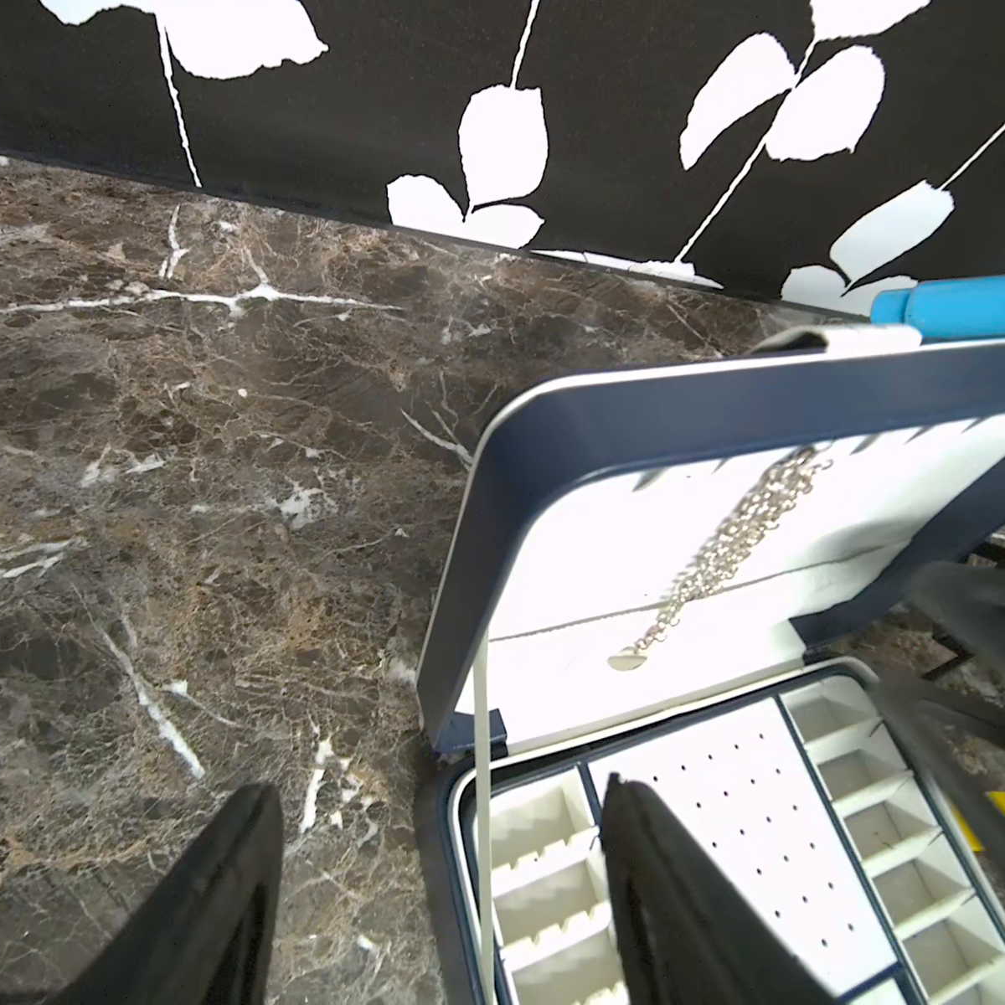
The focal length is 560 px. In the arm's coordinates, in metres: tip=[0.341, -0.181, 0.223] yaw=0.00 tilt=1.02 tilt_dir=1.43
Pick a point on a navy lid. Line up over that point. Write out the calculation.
Navy lid: pixel (615, 462)
Where the gripper would land: (344, 832)
Gap right in the picture ≈ 0.039 m
Gap up in the picture ≈ 0.065 m
Picture right, in the arm's axes = (cos(yaw), sin(yaw)) = (cos(0.00), sin(0.00)) = (1.000, 0.000)
Picture up, in the arm's axes = (-sin(yaw), cos(yaw)) = (0.000, 1.000)
Move = gap right × picture right + gap up × picture up = 0.039 × (1.000, 0.000) + 0.065 × (0.000, 1.000) = (0.039, 0.065) m
New position = tip + move = (0.341, -0.181) + (0.039, 0.065) = (0.380, -0.116) m
Length of the move = √(0.039² + 0.065²) = 0.076 m
Lined up before the move (within 0.02 m)? 0.076 ≥ 0.02, so no
